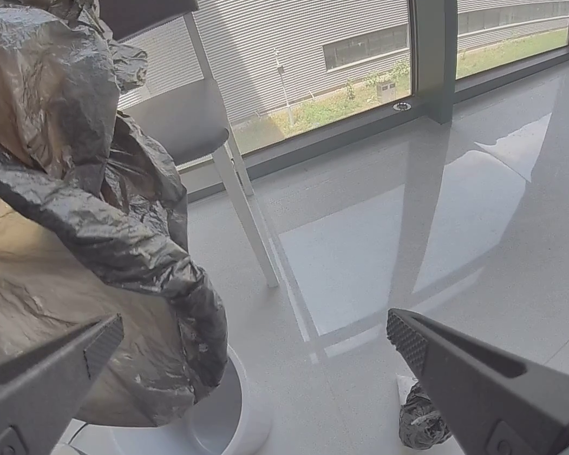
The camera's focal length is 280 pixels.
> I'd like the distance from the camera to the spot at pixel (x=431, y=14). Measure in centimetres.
About 72.9 centimeters
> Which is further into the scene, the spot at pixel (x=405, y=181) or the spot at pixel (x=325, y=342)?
The spot at pixel (x=405, y=181)
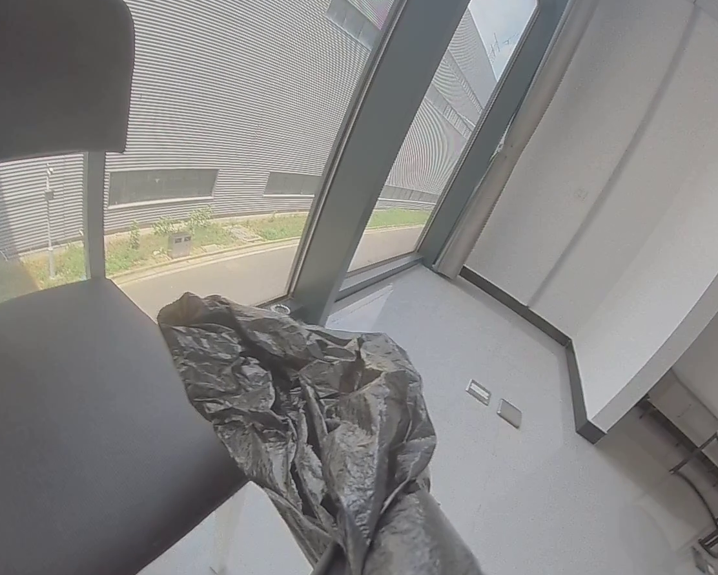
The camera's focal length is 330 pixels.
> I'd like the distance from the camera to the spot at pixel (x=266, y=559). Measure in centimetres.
About 50.1 centimeters
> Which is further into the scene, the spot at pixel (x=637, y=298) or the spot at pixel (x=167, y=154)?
The spot at pixel (x=637, y=298)
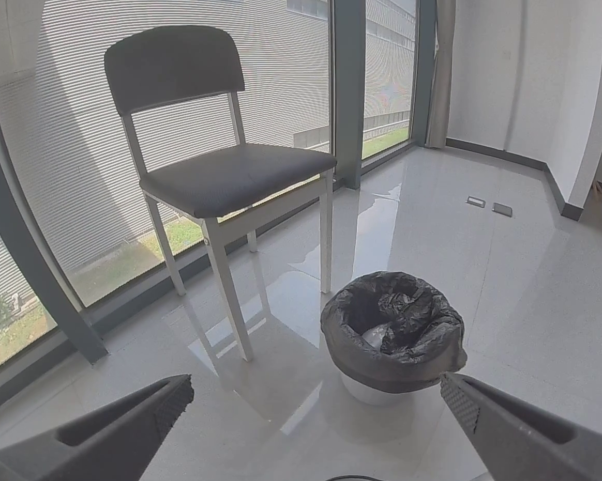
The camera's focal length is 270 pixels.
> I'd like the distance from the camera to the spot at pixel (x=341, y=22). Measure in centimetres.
About 112.9 centimeters
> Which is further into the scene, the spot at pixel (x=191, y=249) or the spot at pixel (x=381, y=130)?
The spot at pixel (x=381, y=130)
